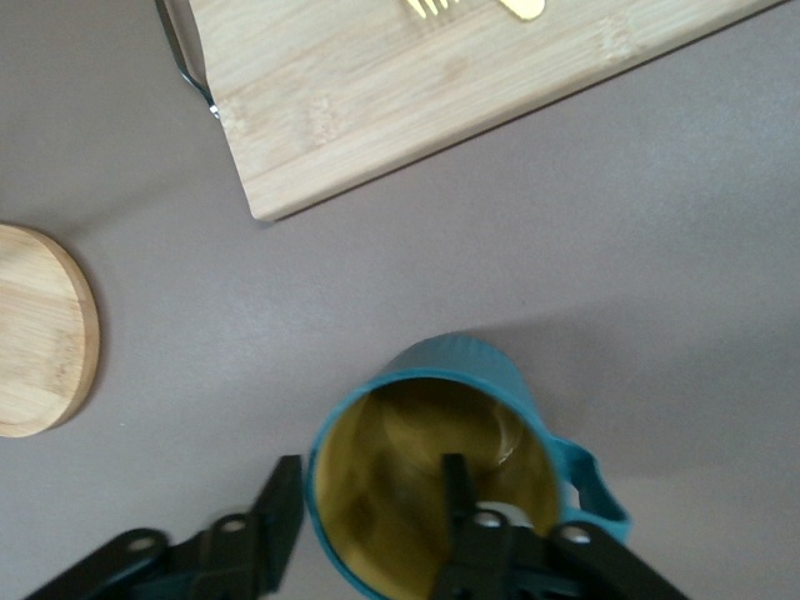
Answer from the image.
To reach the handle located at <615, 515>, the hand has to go right.
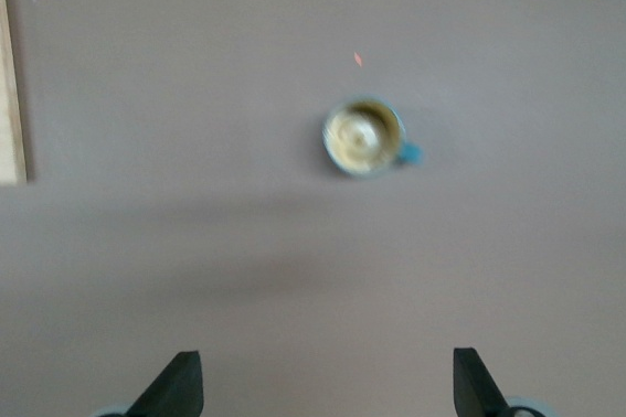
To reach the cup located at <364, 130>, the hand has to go right.
